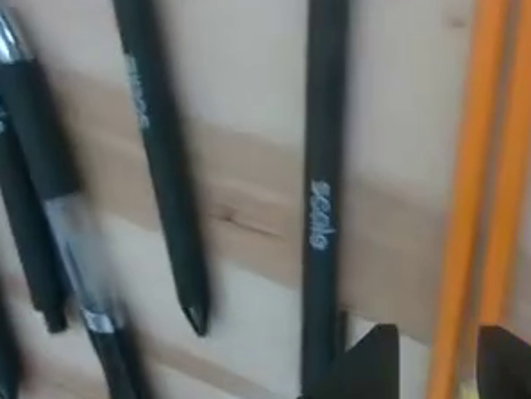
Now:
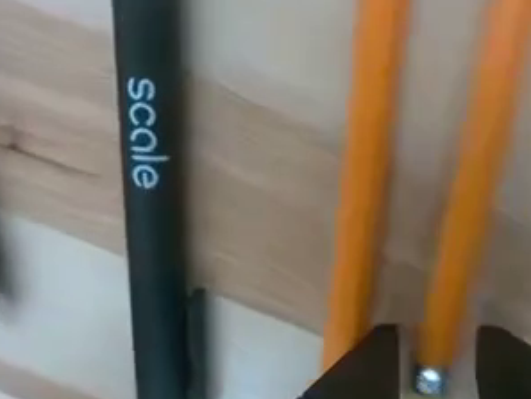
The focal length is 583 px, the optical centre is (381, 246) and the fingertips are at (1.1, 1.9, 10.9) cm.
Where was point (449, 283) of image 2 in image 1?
[492, 299]
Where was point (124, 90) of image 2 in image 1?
[309, 188]
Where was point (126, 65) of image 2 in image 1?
[311, 172]
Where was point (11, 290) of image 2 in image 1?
[220, 312]
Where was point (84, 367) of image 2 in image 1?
[263, 365]
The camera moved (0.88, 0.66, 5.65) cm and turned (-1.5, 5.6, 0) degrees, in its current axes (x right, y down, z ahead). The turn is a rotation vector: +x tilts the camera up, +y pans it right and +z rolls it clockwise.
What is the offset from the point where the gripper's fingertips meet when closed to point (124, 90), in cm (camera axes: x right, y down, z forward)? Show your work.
Match in image 1: (309, 188)
Lens distortion: small
Without the rotation = (309, 188) rotated by (1.5, -5.6, 0) degrees = (250, 171)
Shift in x = 250 - 124 = 126 px
Pixels from centre = 250 - 381 = -131 px
Depth = (focal length × move right - pixels from centre × move ahead) / shift = (583 × 0.88 - (-131) × 5.65) / 126 = (513.04 - (-740.15)) / 126 = 1253.19 / 126 = 9.9 cm
Right of the camera = (x - centre x) × depth / focal length = (124 - 381) × 9.9 / 583 = -4.4 cm
Down from the camera = (y - centre y) × depth / focal length = (90 - 246) × 9.9 / 583 = -2.6 cm
Offset = (right, down, depth) - fingertips = (-4.4, -2.6, 9.9) - (1.1, 1.9, 10.9) = (-5.5, -4.5, -1.0) cm
Between the fingers? no
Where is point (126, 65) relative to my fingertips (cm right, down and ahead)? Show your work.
Match in image 1: (311, 172)
Lens distortion: small
Without the rotation = (311, 172) rotated by (1.5, -5.6, 0) degrees = (252, 155)
Shift in x = 252 - 126 = 126 px
Pixels from centre = 252 - 381 = -129 px
Depth = (focal length × move right - pixels from centre × move ahead) / shift = (583 × 0.88 - (-129) × 5.65) / 126 = (513.04 - (-728.85)) / 126 = 1241.89 / 126 = 9.9 cm
Right of the camera = (x - centre x) × depth / focal length = (126 - 381) × 9.9 / 583 = -4.3 cm
Down from the camera = (y - centre y) × depth / focal length = (65 - 246) × 9.9 / 583 = -3.1 cm
Offset = (right, down, depth) - fingertips = (-4.3, -3.1, 9.9) - (1.1, 1.9, 10.9) = (-5.4, -5.0, -1.0) cm
Between the fingers? no
